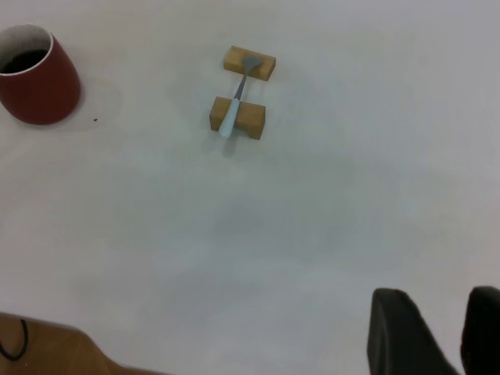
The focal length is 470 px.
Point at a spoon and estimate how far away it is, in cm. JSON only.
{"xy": [251, 62], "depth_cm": 60.7}
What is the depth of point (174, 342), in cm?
45.0
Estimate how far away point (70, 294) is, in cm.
47.3
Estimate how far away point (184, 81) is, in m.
0.611
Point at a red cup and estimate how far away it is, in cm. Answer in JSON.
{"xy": [39, 94], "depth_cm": 53.1}
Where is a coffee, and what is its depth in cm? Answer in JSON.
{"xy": [28, 58], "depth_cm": 56.4}
